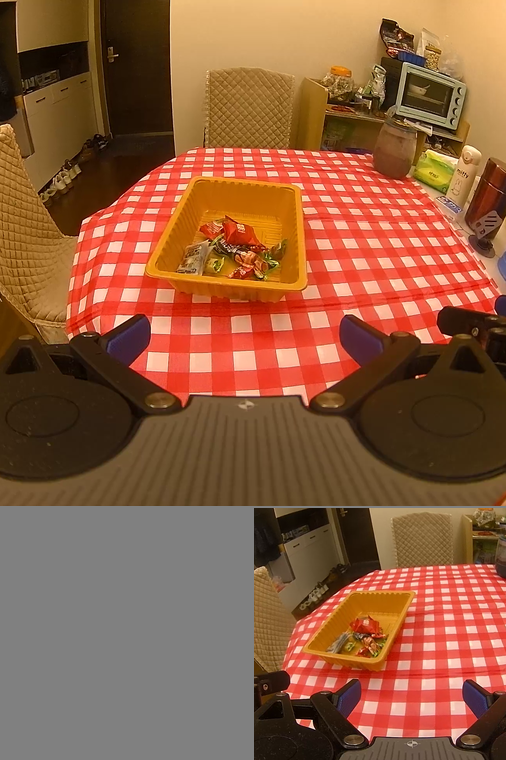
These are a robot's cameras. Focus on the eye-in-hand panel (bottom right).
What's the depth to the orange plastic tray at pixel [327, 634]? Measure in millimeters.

524

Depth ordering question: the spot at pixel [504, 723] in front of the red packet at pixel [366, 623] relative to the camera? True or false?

True.

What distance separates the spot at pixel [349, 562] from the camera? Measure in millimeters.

3510

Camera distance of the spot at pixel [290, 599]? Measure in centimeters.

231.6

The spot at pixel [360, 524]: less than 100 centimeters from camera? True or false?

False.

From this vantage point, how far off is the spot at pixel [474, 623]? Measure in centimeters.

48.4

